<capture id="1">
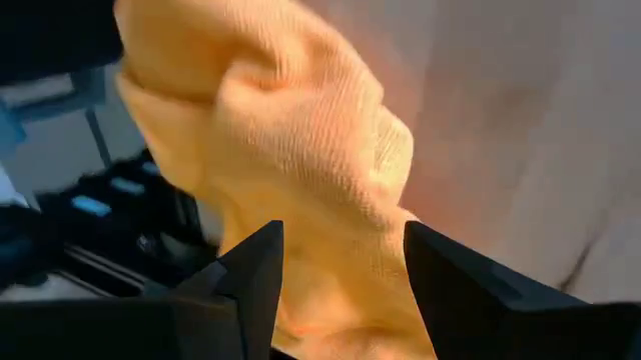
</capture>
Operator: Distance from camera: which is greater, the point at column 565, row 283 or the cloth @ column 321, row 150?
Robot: The more distant is the point at column 565, row 283.
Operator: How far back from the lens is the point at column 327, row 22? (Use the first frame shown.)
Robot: The depth is 0.134 metres.
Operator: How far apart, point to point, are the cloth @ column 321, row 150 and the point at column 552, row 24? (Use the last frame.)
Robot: Best guess: 0.087 metres.
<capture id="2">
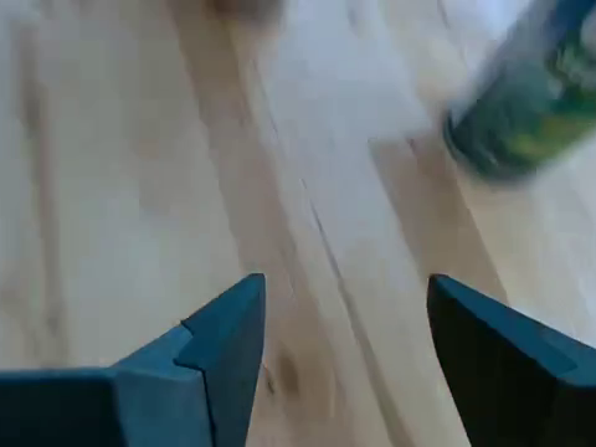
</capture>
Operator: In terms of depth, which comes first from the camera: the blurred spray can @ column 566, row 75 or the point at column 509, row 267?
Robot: The blurred spray can @ column 566, row 75, I think.
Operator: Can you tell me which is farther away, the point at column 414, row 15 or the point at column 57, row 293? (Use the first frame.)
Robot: Probably the point at column 57, row 293.
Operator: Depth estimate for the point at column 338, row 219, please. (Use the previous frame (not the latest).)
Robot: The point at column 338, row 219 sits about 0.129 metres away.
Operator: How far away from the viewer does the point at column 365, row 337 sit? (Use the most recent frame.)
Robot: It's 0.199 metres away.
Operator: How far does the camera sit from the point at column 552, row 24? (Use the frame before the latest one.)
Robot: Looks like 0.105 metres.
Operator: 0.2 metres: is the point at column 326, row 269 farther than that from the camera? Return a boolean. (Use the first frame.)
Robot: false
